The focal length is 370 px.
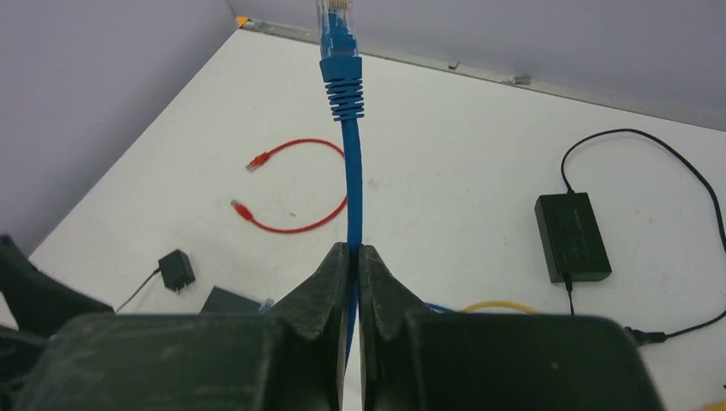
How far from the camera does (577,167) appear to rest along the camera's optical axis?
52.2 centimetres

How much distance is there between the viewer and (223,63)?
789 millimetres

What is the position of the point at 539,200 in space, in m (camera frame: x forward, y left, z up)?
(0.472, -0.229, 0.005)

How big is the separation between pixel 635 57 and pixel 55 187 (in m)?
0.969

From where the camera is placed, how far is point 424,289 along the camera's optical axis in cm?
47.5

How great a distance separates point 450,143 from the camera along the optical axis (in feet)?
1.908

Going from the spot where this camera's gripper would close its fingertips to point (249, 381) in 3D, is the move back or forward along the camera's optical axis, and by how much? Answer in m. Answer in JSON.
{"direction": "back", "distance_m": 0.117}

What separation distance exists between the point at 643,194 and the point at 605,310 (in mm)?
173

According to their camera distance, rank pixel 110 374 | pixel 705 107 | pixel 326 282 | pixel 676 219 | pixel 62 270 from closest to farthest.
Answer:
pixel 110 374, pixel 326 282, pixel 676 219, pixel 705 107, pixel 62 270

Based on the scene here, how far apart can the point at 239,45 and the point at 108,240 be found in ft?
1.576

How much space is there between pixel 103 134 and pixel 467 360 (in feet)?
2.815

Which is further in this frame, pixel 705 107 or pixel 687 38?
pixel 705 107

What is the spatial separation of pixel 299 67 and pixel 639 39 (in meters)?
0.558

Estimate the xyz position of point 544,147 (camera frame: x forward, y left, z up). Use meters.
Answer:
(0.548, -0.272, 0.085)

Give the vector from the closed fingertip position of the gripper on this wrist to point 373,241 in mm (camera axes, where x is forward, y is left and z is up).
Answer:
(373, -22, -32)

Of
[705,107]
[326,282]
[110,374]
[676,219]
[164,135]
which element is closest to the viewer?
[110,374]

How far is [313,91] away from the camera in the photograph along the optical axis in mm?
697

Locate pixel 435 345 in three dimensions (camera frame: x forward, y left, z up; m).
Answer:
(0.035, -0.007, -0.013)

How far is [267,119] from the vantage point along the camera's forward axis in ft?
2.232

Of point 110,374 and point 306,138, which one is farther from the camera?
point 306,138

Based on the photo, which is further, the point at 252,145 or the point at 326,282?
the point at 252,145

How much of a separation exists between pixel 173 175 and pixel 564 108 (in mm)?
662

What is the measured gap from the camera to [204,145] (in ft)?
2.218

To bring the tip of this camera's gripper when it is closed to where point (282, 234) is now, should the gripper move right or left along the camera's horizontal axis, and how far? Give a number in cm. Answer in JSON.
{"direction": "left", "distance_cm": 11.2}

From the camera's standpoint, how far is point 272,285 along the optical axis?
0.517 metres

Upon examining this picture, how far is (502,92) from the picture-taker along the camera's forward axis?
614 millimetres

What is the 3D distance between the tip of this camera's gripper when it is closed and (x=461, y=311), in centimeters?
34.7
